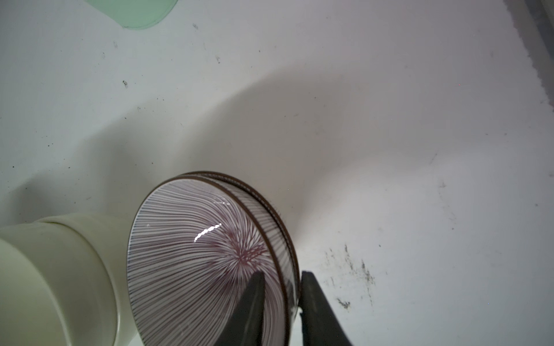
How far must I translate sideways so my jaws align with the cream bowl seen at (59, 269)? 12.6 centimeters to the left, more or less.
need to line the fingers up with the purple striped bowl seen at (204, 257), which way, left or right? I'd say left.
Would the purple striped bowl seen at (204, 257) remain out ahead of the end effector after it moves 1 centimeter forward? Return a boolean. True
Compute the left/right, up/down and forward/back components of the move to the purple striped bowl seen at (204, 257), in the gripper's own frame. You'd move 5.3 centimeters to the left, 2.3 centimeters down and 3.4 centimeters forward.
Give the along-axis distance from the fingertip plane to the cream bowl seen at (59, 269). About 1.3 centimeters.
